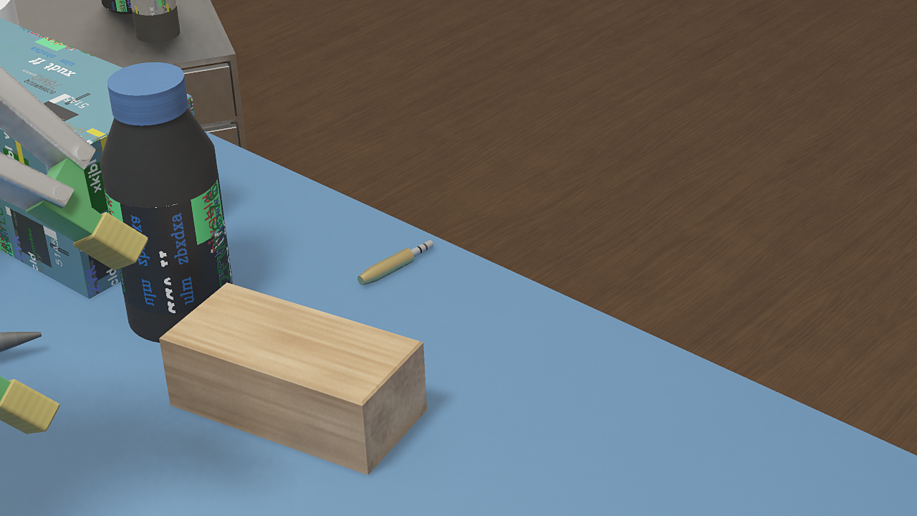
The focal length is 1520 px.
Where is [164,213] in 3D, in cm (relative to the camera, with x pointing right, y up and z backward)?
(-11.7, 1.8, -60.8)

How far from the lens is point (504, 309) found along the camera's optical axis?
655 mm

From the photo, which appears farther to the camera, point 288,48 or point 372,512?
point 288,48

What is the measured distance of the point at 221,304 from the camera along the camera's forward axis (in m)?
0.603

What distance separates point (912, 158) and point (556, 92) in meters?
0.673

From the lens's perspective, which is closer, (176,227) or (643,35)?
(176,227)

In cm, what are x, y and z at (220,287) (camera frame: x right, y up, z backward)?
(-10.0, -1.2, -64.0)

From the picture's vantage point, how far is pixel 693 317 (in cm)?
227.6

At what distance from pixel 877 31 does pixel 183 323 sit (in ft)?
8.995

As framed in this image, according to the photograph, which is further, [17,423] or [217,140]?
[217,140]

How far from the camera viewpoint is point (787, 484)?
0.555 metres

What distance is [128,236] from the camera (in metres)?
0.476

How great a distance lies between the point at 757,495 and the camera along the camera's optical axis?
0.550 meters

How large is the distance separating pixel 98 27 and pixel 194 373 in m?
1.615

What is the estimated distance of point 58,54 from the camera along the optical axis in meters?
0.717

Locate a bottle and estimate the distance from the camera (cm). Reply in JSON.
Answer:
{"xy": [163, 197], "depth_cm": 60.4}

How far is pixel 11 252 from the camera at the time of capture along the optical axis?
2.299 ft

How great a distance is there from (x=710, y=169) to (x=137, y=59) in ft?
3.530
